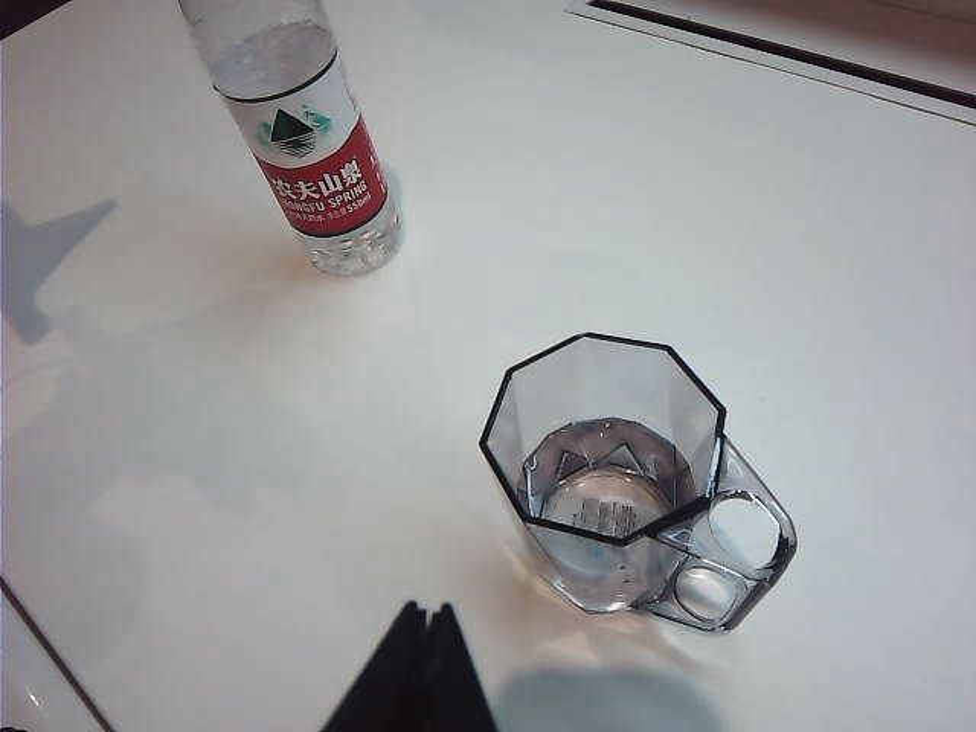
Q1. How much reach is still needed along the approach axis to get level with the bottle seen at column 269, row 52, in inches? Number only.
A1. 11.0

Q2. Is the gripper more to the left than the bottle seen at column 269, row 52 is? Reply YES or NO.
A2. NO

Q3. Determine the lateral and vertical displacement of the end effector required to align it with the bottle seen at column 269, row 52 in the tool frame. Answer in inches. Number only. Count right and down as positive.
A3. [-3.9, -1.5]

